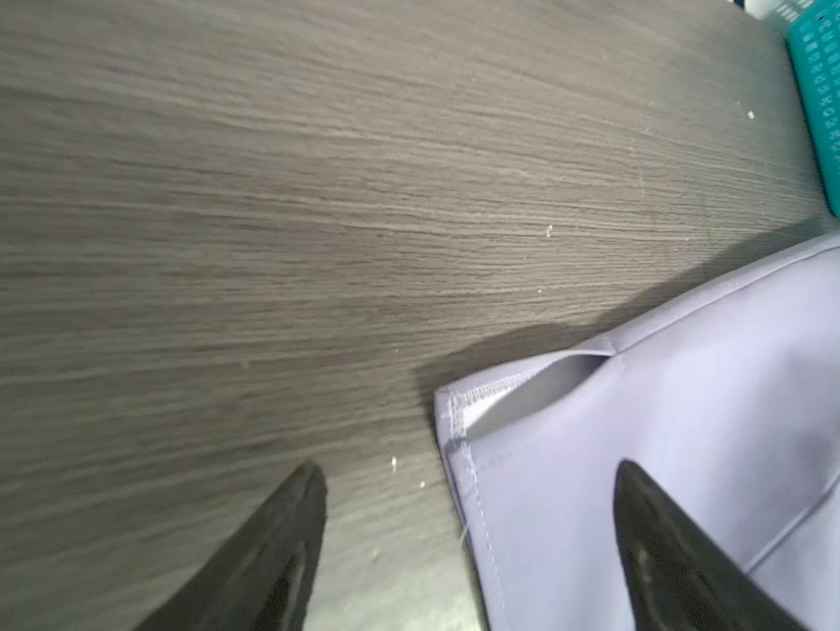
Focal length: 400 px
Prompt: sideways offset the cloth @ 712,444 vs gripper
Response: 11.9 cm right

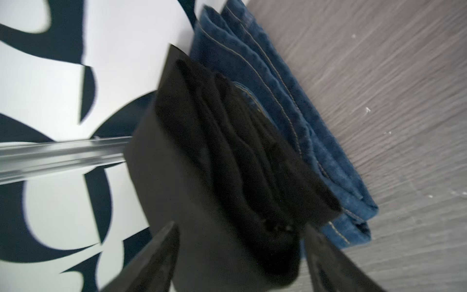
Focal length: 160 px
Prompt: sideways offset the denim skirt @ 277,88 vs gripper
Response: 3.6 cm right

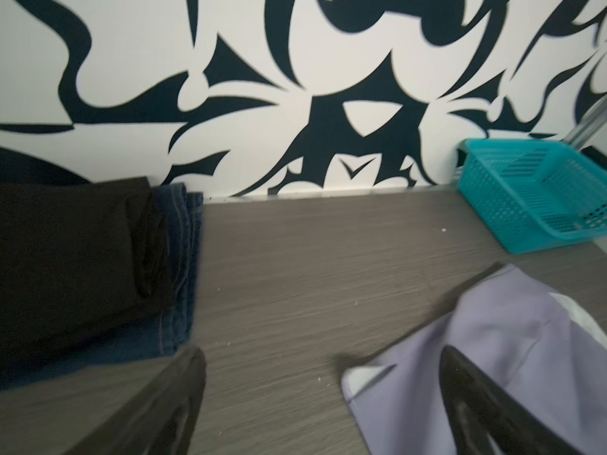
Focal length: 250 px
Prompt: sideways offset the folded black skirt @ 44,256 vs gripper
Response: 26.5 cm left

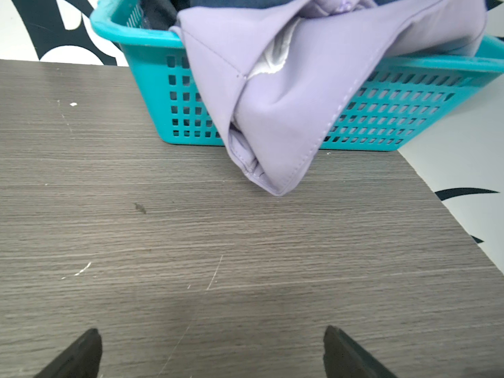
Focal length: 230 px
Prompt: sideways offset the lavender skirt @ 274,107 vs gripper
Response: 3.1 cm right

